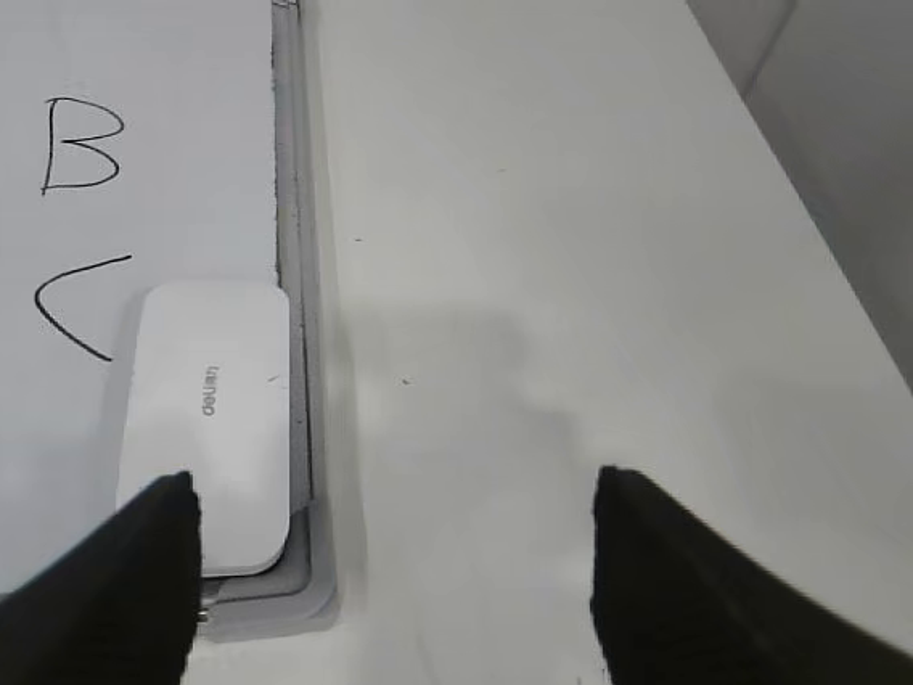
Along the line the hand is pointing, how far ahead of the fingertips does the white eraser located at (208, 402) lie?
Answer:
about 17.5 centimeters
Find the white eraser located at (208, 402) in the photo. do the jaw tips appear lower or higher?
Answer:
lower
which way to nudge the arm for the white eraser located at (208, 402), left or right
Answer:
left
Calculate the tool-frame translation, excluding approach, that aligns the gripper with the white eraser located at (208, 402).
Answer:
7.0 centimeters left, 7.1 centimeters down
